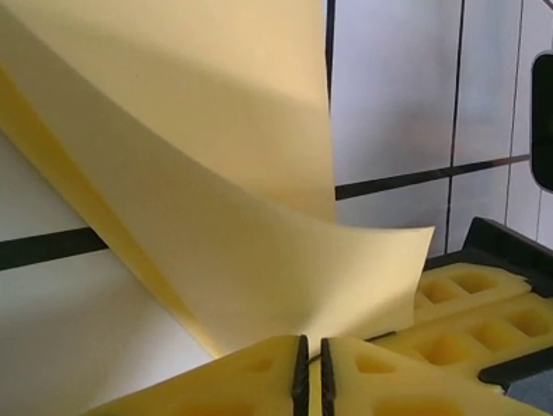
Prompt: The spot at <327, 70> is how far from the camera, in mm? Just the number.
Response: 135

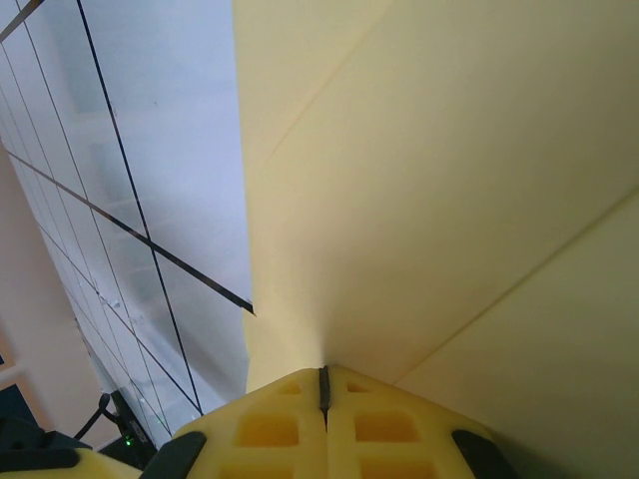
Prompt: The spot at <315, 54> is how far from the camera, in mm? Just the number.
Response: 63

